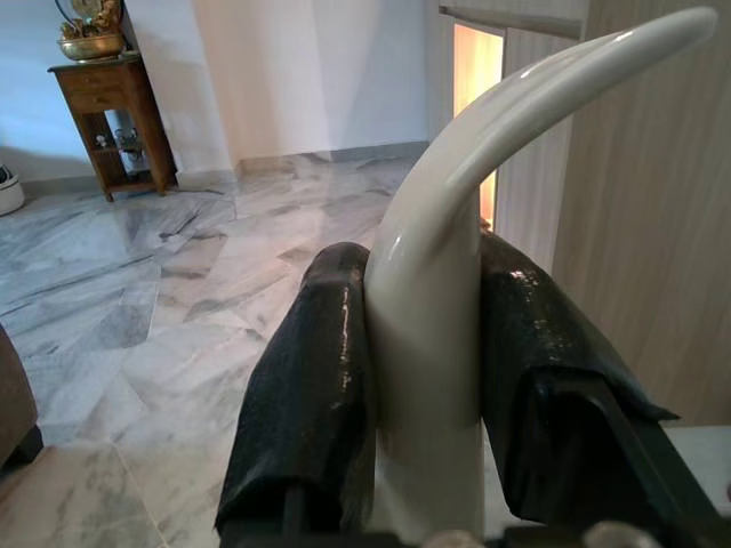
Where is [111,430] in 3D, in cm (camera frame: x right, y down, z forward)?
(-64.4, 40.3, 115.7)

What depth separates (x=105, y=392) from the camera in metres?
1.277

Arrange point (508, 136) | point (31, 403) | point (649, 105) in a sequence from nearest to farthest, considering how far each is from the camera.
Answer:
point (508, 136), point (649, 105), point (31, 403)

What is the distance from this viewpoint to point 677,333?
89.0 cm

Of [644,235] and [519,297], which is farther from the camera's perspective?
[644,235]

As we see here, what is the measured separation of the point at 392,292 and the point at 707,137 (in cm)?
87.5

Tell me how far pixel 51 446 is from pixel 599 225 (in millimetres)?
1326

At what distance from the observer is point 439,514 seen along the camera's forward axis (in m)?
0.086

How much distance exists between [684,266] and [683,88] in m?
0.314

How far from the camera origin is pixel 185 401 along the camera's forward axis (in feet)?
3.996

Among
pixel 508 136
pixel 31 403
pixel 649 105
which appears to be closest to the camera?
pixel 508 136

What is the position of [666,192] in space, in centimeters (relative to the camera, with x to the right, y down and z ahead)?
(49.8, -13.1, 77.0)

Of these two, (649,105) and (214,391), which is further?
(214,391)

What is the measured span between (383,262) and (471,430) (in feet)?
0.115

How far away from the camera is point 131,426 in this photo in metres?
1.165

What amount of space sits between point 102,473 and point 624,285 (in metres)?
1.180

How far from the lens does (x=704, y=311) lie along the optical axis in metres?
0.866

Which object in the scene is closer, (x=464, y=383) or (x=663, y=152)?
(x=464, y=383)

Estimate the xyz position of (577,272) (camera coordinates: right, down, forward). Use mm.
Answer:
(378, 3, 834)

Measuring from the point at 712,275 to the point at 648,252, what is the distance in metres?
0.134

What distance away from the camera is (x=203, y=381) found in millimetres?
1273

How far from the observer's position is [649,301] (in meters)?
0.860

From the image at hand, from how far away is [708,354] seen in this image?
35.86 inches
